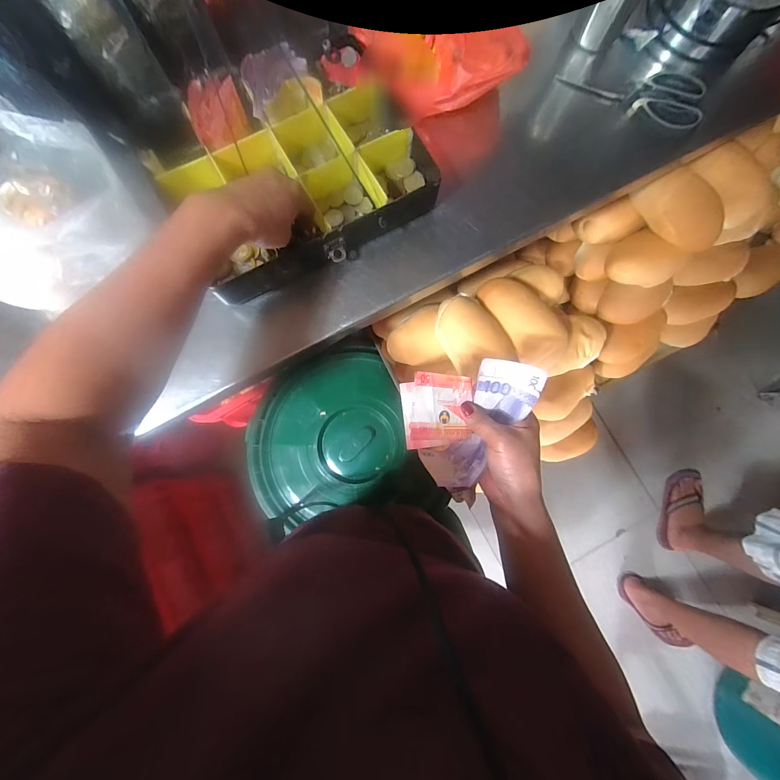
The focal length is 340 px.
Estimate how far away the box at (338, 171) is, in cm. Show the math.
Edges: (215, 288), (440, 178)
Actual size ~ 29.5 cm
Size in pixels = sqrt((440 - 215)**2 + (288 - 178)**2) = 250 px
Distance from the camera = focal length * actual size / size in pixels = 340 * 29.5 / 250 = 40.1 cm
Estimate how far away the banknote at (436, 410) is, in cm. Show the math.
Edges: (432, 372), (432, 448)
Actual size ~ 7.7 cm
Size in pixels = 448 - 372 = 76 px
Distance from the camera = focal length * actual size / size in pixels = 340 * 7.7 / 76 = 34.4 cm
